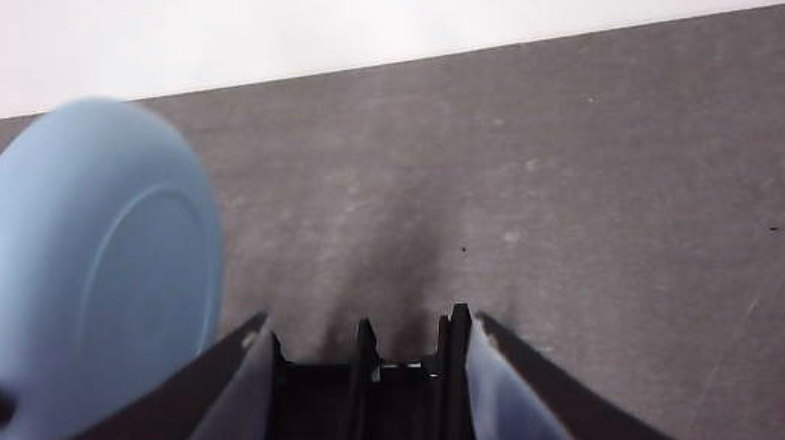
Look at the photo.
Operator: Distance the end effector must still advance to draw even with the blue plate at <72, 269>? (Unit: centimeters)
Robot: About 13.7 centimeters
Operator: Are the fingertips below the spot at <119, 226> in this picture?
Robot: Yes
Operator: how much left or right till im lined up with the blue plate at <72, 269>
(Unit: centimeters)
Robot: Left 12.2 centimeters
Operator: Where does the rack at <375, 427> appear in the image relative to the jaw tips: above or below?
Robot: Below
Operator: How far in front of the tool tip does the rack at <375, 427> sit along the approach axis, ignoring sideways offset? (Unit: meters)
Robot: About 0.262 meters
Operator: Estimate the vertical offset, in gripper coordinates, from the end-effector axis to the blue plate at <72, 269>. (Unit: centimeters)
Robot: Down 5.6 centimeters
